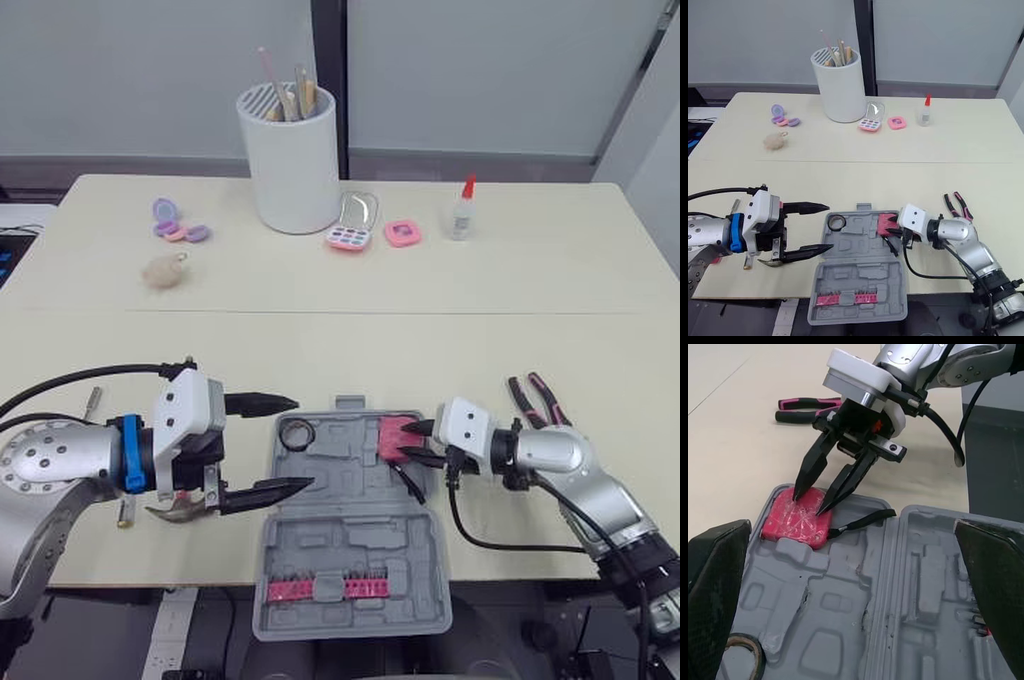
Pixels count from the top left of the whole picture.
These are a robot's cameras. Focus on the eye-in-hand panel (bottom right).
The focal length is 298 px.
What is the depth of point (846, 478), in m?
0.26
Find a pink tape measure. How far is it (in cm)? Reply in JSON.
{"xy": [786, 524], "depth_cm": 26.9}
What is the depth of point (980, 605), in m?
0.09
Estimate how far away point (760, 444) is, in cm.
38.5
